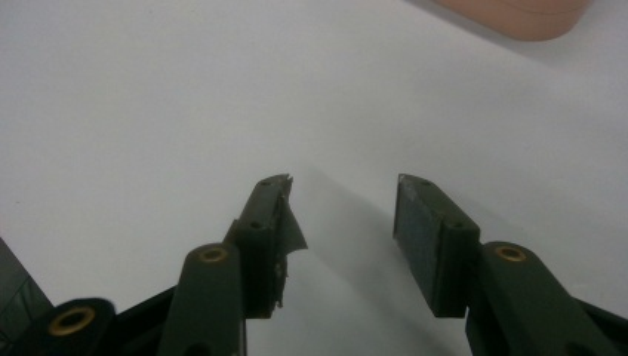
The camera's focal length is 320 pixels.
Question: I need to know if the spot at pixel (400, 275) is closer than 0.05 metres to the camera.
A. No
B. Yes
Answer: A

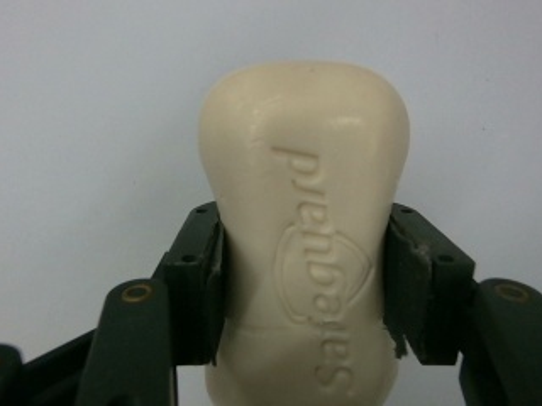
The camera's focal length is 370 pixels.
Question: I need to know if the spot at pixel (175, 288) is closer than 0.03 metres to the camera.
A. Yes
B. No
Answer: B

